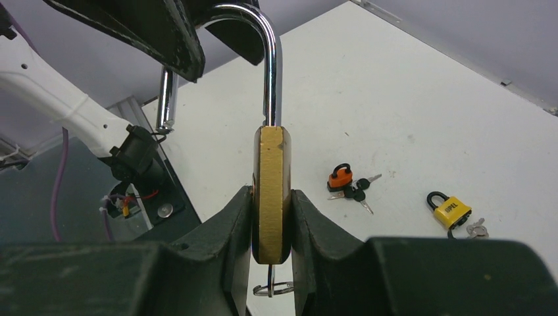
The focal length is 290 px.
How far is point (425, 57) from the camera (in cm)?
71.2
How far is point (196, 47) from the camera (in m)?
0.115
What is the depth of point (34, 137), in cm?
68.5
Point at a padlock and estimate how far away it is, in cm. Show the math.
Pixel: (452, 213)
Endpoints: (438, 220), (454, 196)
Apparent size = √((454 − 438)² + (220 − 196)²) = 29 px
Actual size ≈ 4.8 cm
Distance from the camera = focal length × actual size ÷ apparent size = 290 × 4.8 ÷ 29 = 48.0 cm
